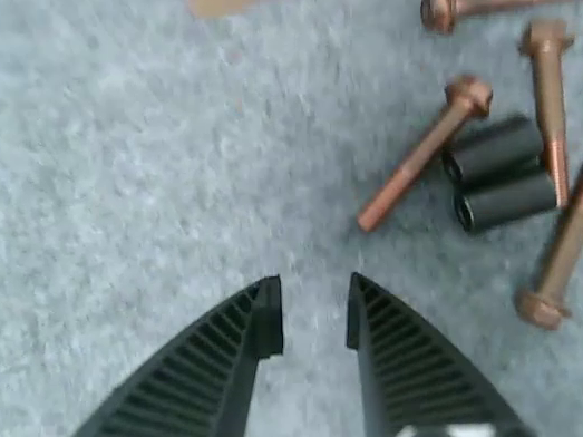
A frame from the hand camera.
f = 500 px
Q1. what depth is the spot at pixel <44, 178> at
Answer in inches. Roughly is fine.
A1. Roughly 9 inches.

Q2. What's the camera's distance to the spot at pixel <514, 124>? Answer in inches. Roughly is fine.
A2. Roughly 8 inches.

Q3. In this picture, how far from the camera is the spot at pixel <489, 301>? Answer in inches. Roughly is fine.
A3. Roughly 8 inches.

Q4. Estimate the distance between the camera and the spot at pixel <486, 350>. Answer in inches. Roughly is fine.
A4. Roughly 8 inches.

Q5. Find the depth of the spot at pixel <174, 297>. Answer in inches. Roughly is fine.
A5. Roughly 8 inches.

